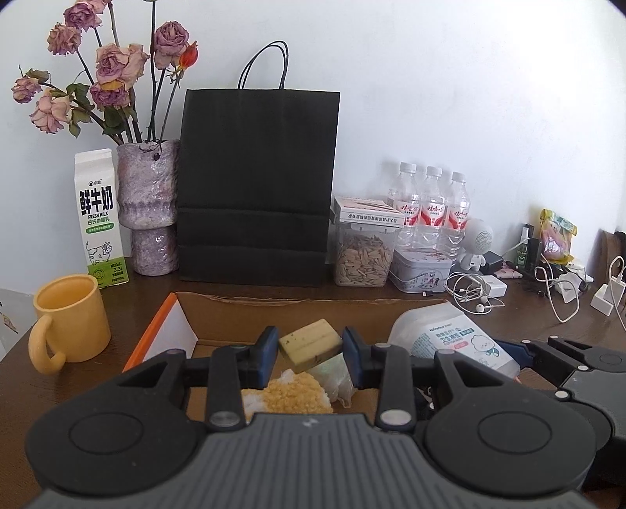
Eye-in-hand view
Along the camera's viewing axis, point 399,489 is 3.8 centimeters out.
The depth of point 96,300 is 27.0 centimeters.
Along the camera's viewing axis, point 159,269 is 47.9 centimeters out.
